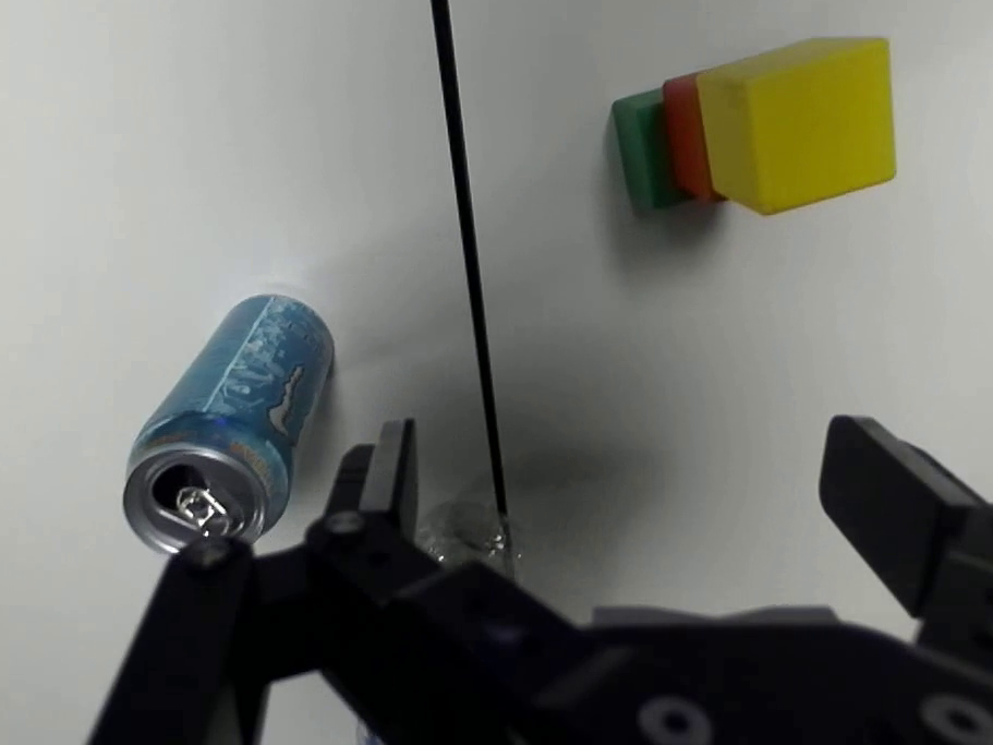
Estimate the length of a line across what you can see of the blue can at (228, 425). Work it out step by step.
Real size ≈ 5.7 cm
Opposite edges: (160, 404), (296, 447)
Apparent size = √((296 − 160)² + (447 − 404)²) = 143 px
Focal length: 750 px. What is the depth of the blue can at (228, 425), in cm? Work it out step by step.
Distance = focal length × real size ÷ apparent size = 750 × 5.7 ÷ 143 = 29.9 cm
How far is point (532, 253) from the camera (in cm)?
42.5
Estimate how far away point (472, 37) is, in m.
0.380
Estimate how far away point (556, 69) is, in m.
0.388
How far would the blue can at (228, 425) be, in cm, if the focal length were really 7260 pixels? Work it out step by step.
Distance = focal length × real size ÷ apparent size = 7260 × 5.7 ÷ 143 = 289.4 cm
